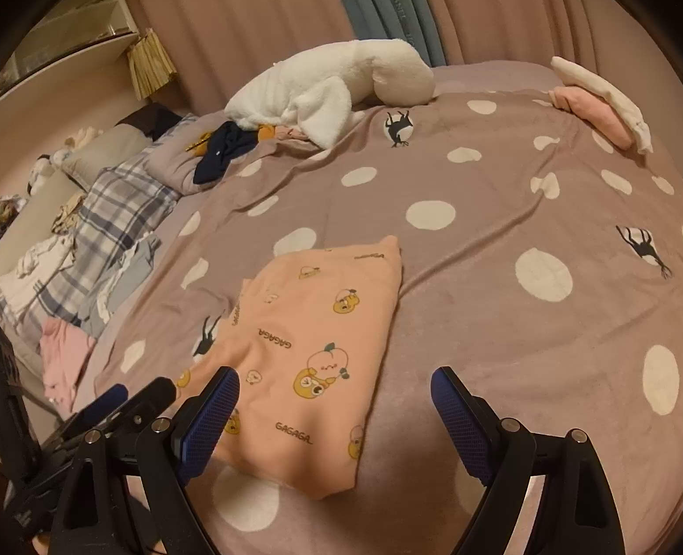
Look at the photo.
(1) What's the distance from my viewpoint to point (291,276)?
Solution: 268 mm
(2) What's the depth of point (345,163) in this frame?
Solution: 504 mm
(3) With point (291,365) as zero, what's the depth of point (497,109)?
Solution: 207 mm
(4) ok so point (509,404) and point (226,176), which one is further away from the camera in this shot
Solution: Point (226,176)
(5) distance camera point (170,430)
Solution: 62 mm
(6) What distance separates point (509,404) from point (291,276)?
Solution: 226 mm
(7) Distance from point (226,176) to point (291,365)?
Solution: 592 mm
